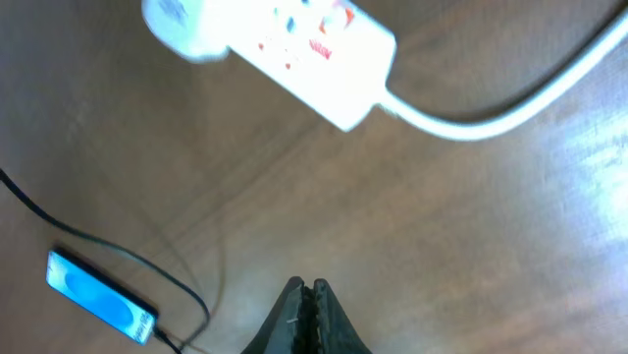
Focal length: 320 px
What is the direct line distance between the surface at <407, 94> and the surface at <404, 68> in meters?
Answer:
0.018
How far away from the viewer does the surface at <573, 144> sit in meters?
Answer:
0.211
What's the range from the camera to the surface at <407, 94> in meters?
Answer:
0.226
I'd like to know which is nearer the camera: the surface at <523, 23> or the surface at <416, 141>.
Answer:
surface at <523, 23>
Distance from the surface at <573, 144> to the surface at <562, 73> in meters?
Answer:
0.049
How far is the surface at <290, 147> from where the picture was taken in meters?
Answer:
0.266
